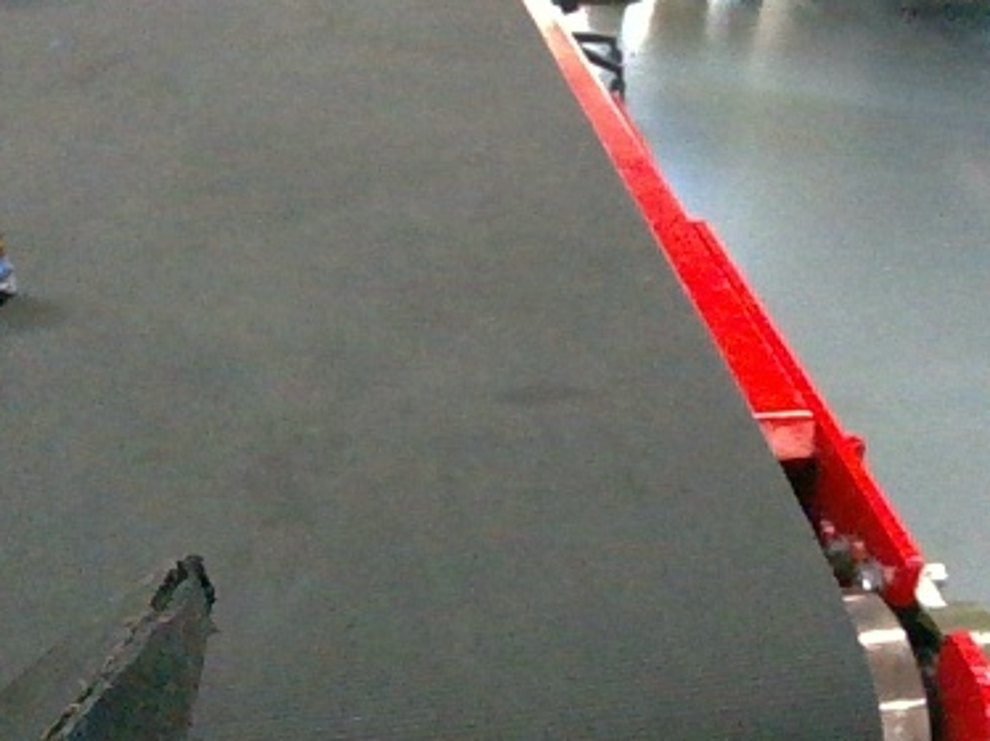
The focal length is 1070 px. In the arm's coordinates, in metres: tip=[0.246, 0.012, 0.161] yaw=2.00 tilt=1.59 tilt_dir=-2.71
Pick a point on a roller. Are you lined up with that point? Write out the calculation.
Roller: at (893, 710)
Where the gripper would land if lowered straight down: below the image
Error right in the image ~ 0.120 m
Error up in the image ~ 0.201 m
Image right, in the arm's axes = (cos(yaw), sin(yaw)) = (cos(2.00), sin(2.00)) = (-0.416, 0.909)
Image up, in the arm's axes = (-sin(yaw), cos(yaw)) = (-0.909, -0.416)
Move = error right * image right + error up * image up = 0.120 * (-0.416, 0.909) + 0.201 * (-0.909, -0.416) = (-0.233, 0.025) m
Goal = tip + move = (0.246, 0.012) + (-0.233, 0.025) = (0.013, 0.037) m
Distance to move = sqrt((-0.233)**2 + 0.025**2) = 0.234 m
Lined up (within 0.02 m)? 0.234 >= 0.02, so no
